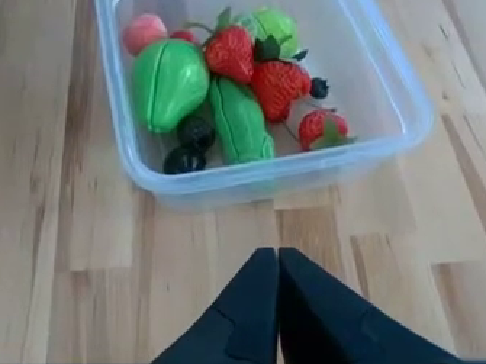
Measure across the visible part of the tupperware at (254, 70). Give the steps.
Actual span ≈ 17.3 cm
Edges: (109, 93), (400, 47)
Span in pixels = √((400 - 109)² + (93 - 47)²) = 295 px
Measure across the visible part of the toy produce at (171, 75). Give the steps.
Actual span ≈ 5.8 cm
Edges: (171, 39), (171, 131)
Span in pixels = 131 - 39 = 92 px
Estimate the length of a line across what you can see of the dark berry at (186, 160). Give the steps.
Actual span ≈ 2.5 cm
Edges: (166, 160), (205, 160)
Span in pixels = 205 - 166 = 39 px
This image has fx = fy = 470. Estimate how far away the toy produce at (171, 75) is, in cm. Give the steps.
Depth = focal length · actual span / span in pixels = 470 · 5.8 / 92 = 29.6 cm
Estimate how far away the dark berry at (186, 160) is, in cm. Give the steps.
Depth = focal length · actual span / span in pixels = 470 · 2.5 / 39 = 30.1 cm
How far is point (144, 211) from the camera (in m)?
0.292
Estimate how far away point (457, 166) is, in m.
0.329
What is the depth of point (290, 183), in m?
0.284
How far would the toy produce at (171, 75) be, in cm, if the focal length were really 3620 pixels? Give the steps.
Depth = focal length · actual span / span in pixels = 3620 · 5.8 / 92 = 228.2 cm
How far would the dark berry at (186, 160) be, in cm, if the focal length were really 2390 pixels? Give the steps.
Depth = focal length · actual span / span in pixels = 2390 · 2.5 / 39 = 153.2 cm
